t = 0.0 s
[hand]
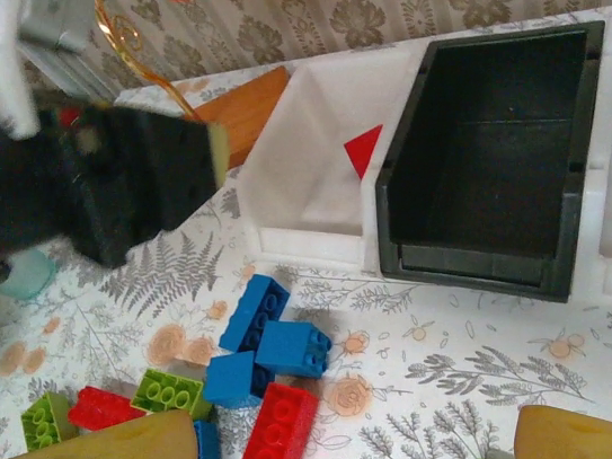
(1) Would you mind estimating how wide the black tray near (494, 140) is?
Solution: 4.8 inches
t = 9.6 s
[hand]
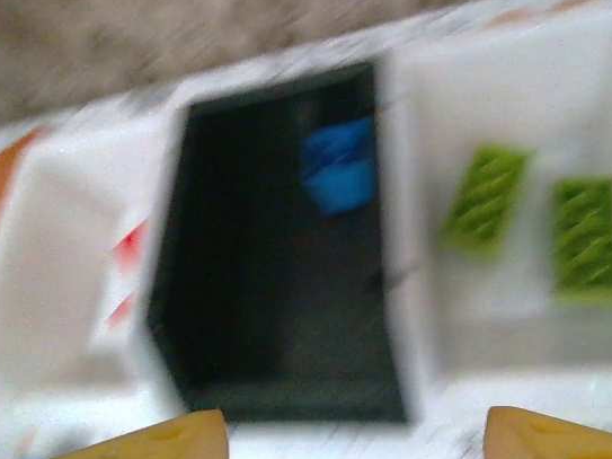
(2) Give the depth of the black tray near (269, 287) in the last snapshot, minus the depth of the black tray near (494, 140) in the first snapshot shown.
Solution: -3.3 inches
